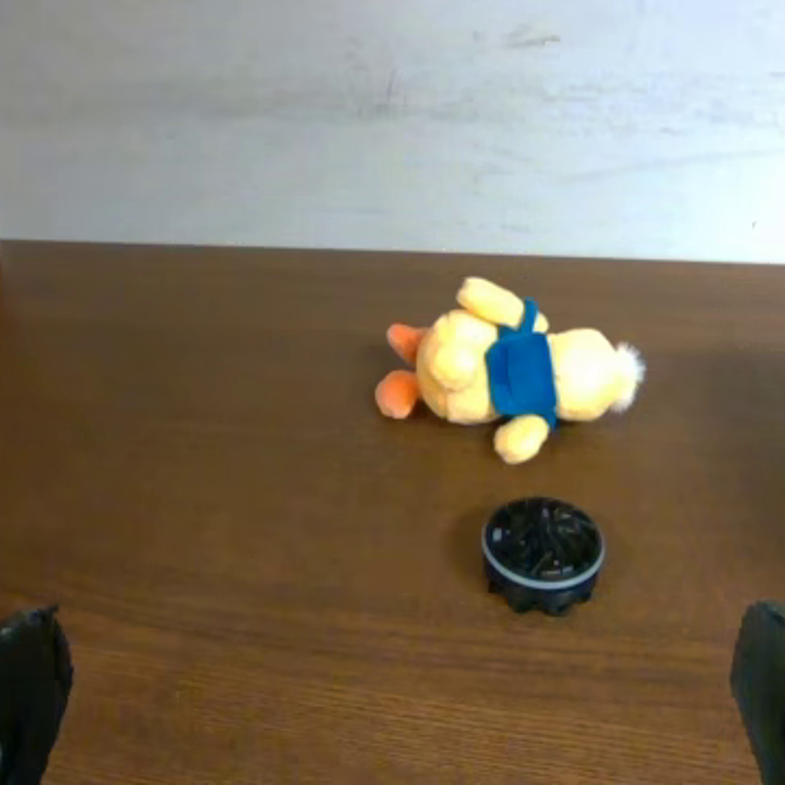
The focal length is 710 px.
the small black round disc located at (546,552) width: 0.051 m
